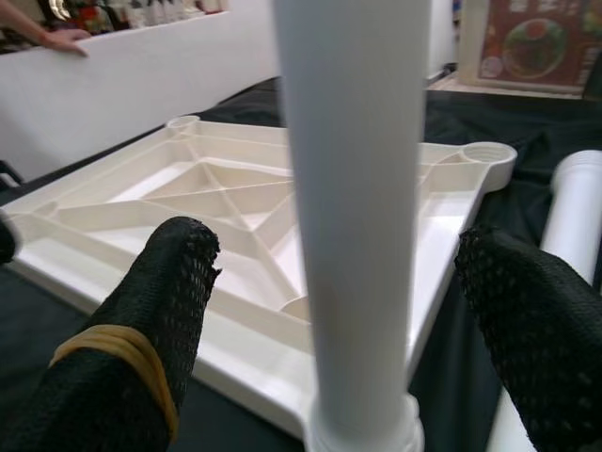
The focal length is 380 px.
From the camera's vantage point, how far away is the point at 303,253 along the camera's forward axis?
12.4 centimetres

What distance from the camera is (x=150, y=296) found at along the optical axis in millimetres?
66

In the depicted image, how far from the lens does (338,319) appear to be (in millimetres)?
126

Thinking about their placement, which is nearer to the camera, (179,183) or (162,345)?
(162,345)

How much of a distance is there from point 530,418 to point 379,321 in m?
0.059

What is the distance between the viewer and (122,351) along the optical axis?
0.185 ft

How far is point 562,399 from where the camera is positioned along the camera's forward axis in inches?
2.46

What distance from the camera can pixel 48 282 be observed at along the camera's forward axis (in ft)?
1.146

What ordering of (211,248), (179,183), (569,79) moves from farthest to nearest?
(569,79) > (179,183) > (211,248)

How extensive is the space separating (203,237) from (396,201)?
53mm

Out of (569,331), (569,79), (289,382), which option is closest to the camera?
(569,331)

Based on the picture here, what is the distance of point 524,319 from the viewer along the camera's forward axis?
7.2 centimetres

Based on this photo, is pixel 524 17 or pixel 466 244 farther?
pixel 524 17

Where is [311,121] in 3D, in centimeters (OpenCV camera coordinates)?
(0.2, -2.5, 9.7)

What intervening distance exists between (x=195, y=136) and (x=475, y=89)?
0.514 metres

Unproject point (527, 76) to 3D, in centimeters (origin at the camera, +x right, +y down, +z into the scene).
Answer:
(39.5, -25.4, 68.8)

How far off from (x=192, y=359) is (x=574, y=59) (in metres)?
0.781

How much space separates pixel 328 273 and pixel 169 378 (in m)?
0.062

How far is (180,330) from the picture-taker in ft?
0.232

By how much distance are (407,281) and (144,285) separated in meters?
0.085

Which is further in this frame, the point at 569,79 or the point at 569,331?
the point at 569,79

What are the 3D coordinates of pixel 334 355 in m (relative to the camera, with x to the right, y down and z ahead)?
(0.011, 0.048, 0.137)

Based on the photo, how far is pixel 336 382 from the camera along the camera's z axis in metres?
0.145
